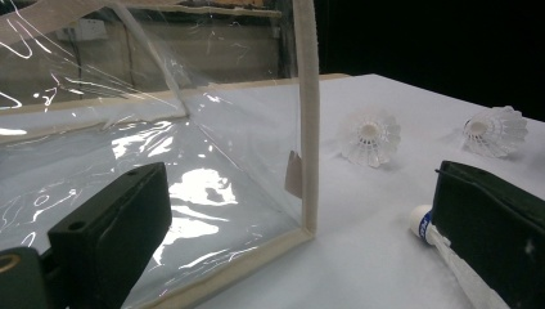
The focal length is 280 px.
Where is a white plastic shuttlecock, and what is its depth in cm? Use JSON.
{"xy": [494, 130], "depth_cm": 34.8}
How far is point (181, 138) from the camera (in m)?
0.312
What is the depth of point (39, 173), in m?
0.234
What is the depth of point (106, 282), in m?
0.056
